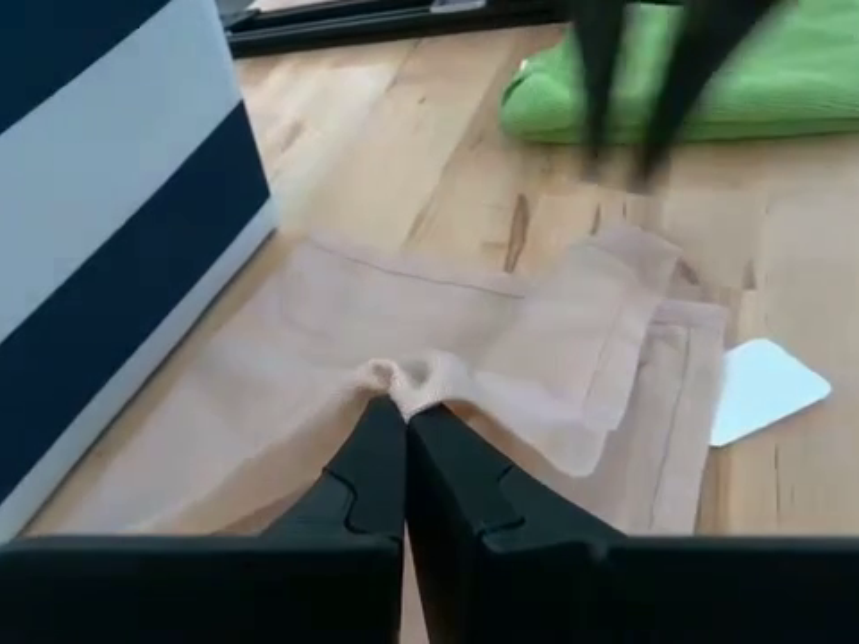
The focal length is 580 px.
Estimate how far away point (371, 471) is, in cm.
7.4
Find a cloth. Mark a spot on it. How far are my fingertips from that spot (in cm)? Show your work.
Where the fingertips would meet: at (398, 429), depth ~ 11.0 cm
Cloth: at (362, 324), depth ~ 31.1 cm
Ahead = object depth - fingertip depth = 31.1 - 11.0 = 20.1 cm
Right of the fingertips ~ -0.1 cm
Down from the fingertips ~ -2.1 cm
Distance = sqrt(ahead**2 + right**2 + down**2) = sqrt(20.1**2 + (-0.1)**2 + (-2.1)**2) = 20.2 cm
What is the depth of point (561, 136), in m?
0.361
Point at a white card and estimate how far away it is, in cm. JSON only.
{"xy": [772, 385], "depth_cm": 22.5}
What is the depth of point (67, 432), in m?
0.272
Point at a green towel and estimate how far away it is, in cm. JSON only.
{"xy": [811, 81], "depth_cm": 30.5}
